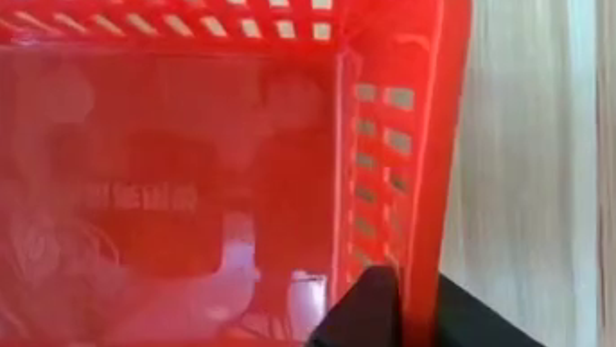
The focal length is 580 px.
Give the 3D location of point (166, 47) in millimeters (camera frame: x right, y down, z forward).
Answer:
(-30, -27, 129)

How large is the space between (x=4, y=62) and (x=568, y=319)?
0.147m

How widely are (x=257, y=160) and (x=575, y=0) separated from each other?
83 millimetres

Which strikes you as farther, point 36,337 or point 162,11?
point 36,337

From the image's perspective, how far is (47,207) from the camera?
138 mm

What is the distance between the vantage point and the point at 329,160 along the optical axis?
5.32 inches

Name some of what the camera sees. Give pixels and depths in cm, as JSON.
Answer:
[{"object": "red basket", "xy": [123, 151], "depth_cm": 13.6}]

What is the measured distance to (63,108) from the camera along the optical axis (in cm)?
13.5

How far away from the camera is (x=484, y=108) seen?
0.136 m

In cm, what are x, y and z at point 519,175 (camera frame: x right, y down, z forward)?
(5.2, 0.0, 13.8)

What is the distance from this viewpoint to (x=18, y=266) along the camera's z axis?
0.141 metres

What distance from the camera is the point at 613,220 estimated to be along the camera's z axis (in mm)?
139

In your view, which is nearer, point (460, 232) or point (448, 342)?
point (448, 342)

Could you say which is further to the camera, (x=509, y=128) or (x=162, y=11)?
(x=509, y=128)

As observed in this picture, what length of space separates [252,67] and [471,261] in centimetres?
7.0

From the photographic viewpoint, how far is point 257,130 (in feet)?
0.440

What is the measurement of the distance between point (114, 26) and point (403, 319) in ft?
0.271

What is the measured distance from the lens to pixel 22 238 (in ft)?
0.458
